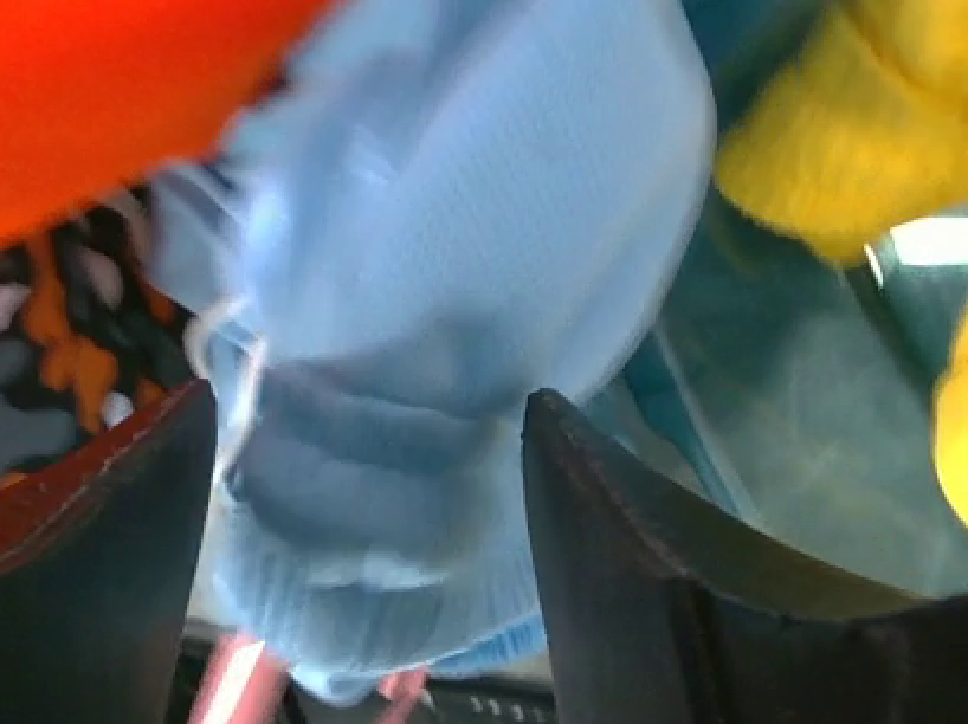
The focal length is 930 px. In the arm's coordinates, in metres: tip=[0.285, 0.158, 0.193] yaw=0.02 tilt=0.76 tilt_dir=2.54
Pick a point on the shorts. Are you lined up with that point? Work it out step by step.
Shorts: pixel (450, 247)
Spot straight below the gripper: (396, 381)
Gap right in the picture ≈ 0.002 m
Gap up in the picture ≈ 0.021 m
Picture right, in the arm's axes = (cos(yaw), sin(yaw)) = (cos(0.02), sin(0.02)) = (1.000, 0.020)
Picture up, in the arm's axes = (-sin(yaw), cos(yaw)) = (-0.020, 1.000)
Move = gap right · picture right + gap up · picture up = 0.002 · (1.000, 0.020) + 0.021 · (-0.020, 1.000) = (0.002, 0.021) m
New position = tip + move = (0.285, 0.158) + (0.002, 0.021) = (0.287, 0.179) m
Length of the move = √(0.002² + 0.021²) = 0.021 m
Lined up (within 0.02 m)? 0.021 ≥ 0.02, so no
